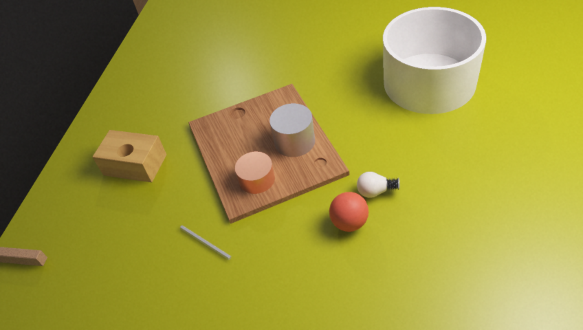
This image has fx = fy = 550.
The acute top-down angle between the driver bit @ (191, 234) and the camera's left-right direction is 37 deg.
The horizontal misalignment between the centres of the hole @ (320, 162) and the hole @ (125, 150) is 22 centimetres.
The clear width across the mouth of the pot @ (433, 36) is 11 centimetres.
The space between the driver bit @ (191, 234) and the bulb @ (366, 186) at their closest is 15 centimetres.
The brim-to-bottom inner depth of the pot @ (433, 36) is 7 centimetres.
